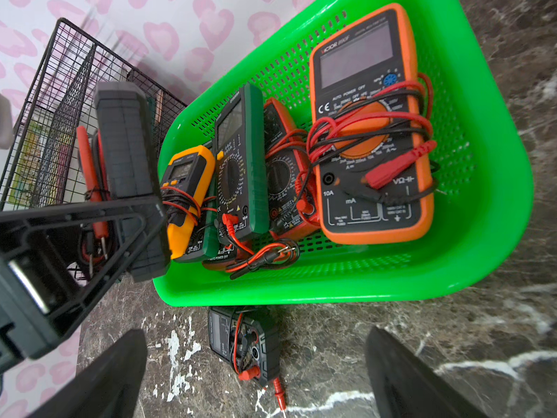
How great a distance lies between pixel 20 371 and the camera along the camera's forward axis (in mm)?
542

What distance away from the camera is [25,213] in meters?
0.101

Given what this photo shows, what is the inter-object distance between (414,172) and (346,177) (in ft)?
0.143

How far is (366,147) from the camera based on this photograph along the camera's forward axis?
18.3cm

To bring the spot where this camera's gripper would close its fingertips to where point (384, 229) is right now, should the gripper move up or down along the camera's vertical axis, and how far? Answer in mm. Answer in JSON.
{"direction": "up", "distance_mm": 38}

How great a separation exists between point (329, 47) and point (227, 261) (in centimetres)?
25.3

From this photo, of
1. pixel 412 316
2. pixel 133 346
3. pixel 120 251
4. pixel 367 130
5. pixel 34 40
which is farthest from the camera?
pixel 34 40

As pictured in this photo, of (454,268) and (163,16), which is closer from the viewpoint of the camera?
(454,268)

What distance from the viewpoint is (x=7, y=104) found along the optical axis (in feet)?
0.423

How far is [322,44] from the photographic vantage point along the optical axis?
0.732ft

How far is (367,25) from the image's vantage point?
0.661ft

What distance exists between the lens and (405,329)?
23.4 cm

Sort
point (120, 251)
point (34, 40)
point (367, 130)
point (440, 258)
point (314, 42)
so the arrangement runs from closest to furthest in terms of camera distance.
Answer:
1. point (120, 251)
2. point (440, 258)
3. point (367, 130)
4. point (314, 42)
5. point (34, 40)

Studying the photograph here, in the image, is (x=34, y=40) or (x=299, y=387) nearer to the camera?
(x=299, y=387)

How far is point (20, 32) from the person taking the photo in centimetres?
34.2

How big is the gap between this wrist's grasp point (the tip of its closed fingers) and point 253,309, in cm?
19.5

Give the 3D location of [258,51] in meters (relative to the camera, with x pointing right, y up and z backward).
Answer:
(-0.025, 0.173, -0.275)

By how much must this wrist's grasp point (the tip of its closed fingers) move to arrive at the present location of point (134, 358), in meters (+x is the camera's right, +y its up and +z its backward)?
(-0.044, -0.001, 0.013)

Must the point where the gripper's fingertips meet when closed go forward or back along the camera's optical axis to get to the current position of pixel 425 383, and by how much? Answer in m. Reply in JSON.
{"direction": "back", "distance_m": 0.024}

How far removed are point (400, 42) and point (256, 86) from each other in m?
0.172

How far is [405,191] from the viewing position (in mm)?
167

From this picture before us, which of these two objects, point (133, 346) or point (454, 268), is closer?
point (133, 346)

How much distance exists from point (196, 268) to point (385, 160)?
0.283 m

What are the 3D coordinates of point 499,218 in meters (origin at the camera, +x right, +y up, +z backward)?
(0.119, -0.005, -0.141)

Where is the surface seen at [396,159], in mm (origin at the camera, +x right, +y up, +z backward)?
(77, 30, -164)

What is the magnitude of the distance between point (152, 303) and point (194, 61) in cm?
46.4

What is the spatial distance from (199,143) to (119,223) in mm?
276
